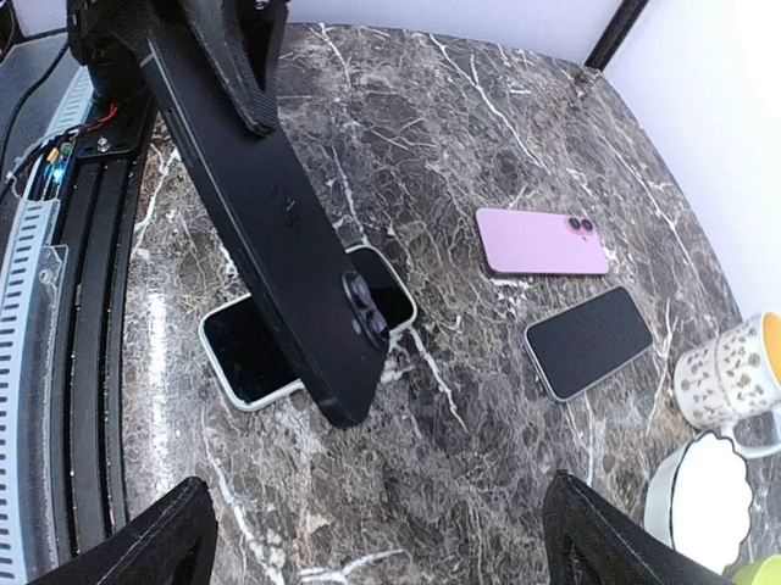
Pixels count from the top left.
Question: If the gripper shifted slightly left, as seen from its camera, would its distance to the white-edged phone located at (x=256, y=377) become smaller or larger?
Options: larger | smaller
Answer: smaller

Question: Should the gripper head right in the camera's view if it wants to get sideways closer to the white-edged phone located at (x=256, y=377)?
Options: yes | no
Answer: no

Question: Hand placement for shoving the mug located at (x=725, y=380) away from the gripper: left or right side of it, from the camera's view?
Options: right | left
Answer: left

